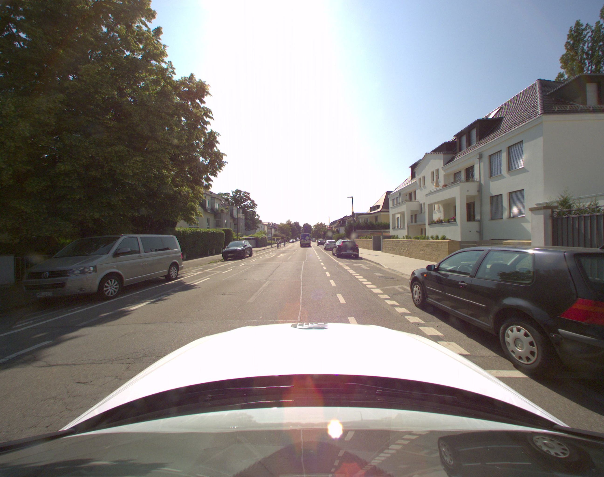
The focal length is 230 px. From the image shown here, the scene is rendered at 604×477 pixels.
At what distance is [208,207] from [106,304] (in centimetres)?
3281

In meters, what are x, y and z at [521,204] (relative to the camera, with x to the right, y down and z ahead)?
(13.41, -2.00, 14.07)

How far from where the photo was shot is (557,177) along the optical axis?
494 inches

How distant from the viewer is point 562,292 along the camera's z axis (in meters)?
2.27

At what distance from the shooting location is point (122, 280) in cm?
695

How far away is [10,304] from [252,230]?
5508 cm

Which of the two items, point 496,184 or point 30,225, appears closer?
point 30,225

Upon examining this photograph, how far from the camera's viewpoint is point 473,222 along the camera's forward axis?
1716cm

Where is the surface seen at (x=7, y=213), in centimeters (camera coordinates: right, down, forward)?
(-1011, -80, 765)

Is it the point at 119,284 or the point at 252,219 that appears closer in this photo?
the point at 119,284

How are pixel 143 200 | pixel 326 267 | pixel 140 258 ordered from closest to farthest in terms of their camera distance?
pixel 140 258
pixel 326 267
pixel 143 200

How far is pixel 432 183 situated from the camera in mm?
23705

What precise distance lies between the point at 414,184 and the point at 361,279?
76.6 feet

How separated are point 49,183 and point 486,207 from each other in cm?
2423

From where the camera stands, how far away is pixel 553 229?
6.78m

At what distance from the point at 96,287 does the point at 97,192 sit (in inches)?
241

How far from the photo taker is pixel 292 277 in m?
9.24

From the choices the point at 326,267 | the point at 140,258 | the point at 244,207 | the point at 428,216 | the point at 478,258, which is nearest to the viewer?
the point at 478,258

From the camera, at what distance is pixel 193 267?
15504 millimetres

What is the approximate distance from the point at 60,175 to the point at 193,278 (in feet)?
20.5

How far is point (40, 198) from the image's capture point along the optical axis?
28.2 feet

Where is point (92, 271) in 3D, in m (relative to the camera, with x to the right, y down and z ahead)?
(-5.83, 0.93, 6.17)

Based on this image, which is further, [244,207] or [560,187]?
[244,207]
